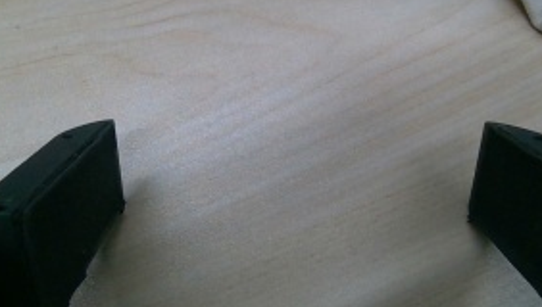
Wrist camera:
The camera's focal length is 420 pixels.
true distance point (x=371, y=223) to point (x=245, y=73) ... 0.054 meters
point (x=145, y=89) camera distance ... 0.117 meters
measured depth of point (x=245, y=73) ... 0.120 meters
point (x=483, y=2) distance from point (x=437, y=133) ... 0.052 meters
